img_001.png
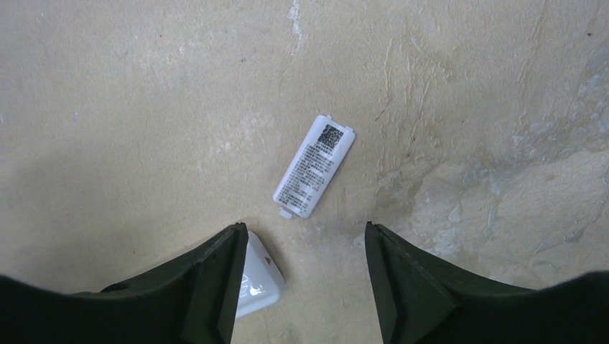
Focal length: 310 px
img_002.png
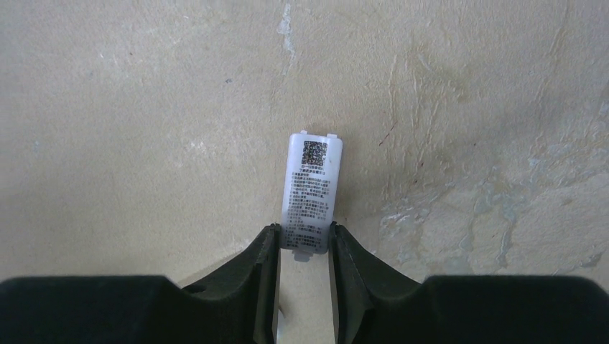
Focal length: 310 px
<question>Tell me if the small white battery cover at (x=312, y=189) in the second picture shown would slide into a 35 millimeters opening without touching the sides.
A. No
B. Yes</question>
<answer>B. Yes</answer>
